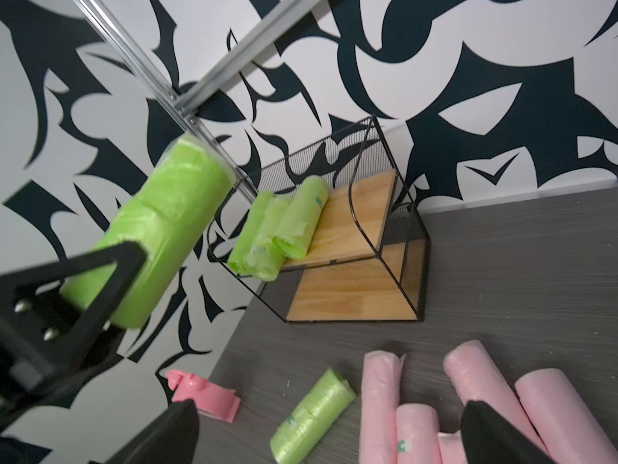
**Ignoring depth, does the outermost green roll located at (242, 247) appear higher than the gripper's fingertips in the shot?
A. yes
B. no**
A

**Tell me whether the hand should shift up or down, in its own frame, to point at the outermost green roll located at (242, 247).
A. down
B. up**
A

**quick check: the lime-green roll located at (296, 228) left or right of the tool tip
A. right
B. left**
B

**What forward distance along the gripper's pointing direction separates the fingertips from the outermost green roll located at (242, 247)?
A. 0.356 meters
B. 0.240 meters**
A

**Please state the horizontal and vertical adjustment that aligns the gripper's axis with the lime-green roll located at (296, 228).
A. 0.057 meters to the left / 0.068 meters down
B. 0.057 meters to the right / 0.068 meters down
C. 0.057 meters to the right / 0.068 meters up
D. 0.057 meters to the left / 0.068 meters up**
A

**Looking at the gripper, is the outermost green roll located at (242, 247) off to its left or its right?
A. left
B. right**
A

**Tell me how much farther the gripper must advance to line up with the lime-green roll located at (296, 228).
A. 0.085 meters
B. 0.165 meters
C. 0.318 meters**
C

